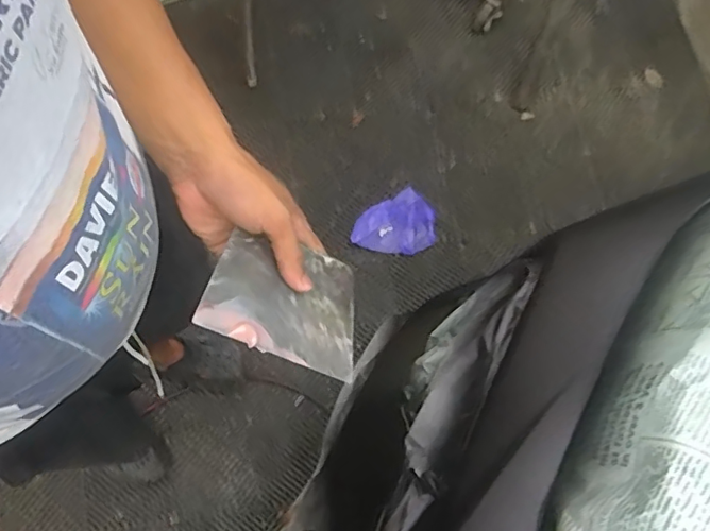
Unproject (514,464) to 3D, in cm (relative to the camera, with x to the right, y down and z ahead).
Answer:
(15.3, 20.2, 61.2)

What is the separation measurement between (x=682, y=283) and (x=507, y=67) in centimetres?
138.2

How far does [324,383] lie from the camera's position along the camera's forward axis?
55.70 inches

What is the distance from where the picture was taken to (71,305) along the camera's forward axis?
0.350 m

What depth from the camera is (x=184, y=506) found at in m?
1.269

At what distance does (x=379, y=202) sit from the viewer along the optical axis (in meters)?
1.595

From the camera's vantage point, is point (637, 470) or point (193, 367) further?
point (193, 367)

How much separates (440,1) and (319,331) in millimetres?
1614

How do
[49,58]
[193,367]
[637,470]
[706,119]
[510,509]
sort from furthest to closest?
[706,119], [193,367], [510,509], [637,470], [49,58]

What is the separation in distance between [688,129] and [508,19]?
604mm

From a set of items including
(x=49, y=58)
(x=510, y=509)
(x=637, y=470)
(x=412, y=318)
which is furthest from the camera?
(x=412, y=318)

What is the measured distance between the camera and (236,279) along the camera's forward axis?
44.8 cm

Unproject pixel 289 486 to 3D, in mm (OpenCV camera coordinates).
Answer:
(-156, 518, 1327)

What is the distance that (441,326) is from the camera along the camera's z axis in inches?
29.94

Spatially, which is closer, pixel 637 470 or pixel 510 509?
pixel 637 470

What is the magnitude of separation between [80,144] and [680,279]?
0.458 metres

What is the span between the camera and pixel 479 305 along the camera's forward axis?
72.5 cm

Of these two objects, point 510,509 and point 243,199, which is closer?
point 243,199

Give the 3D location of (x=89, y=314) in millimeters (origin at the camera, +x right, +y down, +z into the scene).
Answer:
(-178, 33, 369)

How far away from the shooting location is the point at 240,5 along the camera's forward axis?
146.7 centimetres

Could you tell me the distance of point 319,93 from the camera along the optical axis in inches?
68.70

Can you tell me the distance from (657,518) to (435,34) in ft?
5.439

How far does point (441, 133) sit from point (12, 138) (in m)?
1.551
